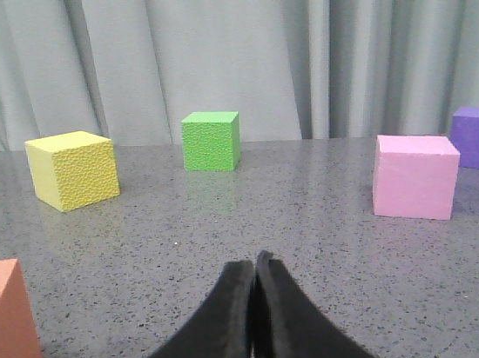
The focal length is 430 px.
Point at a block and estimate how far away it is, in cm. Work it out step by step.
Location: (73, 169)
Endpoints: (33, 178), (115, 162)
Size in pixels = √((115 − 33)² + (178 − 162)²) = 84 px
True size ≈ 8.1 cm
Distance from the camera = focal length × true size ÷ size in pixels = 430 × 8.1 ÷ 84 = 41.5 cm
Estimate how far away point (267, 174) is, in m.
0.497
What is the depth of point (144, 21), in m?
0.574
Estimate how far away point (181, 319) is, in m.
0.252
